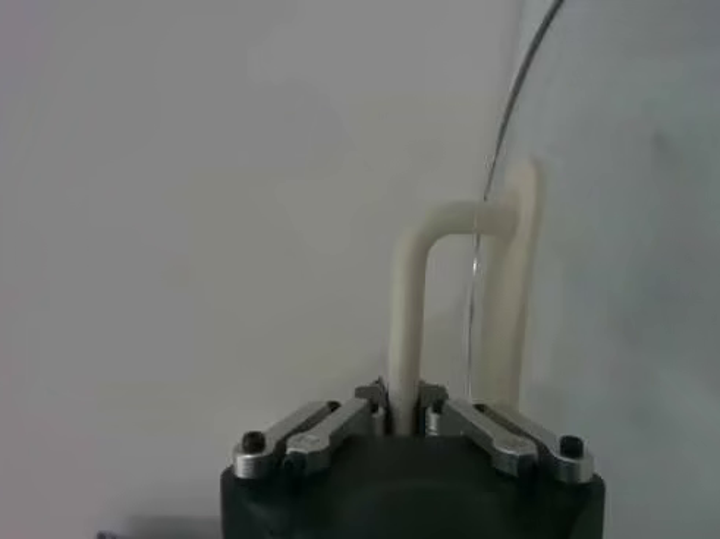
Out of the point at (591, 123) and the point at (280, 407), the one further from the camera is the point at (280, 407).
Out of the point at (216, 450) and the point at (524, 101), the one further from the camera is the point at (216, 450).
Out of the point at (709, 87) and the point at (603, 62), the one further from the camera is the point at (603, 62).
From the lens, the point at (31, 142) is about 19.4 inches away.
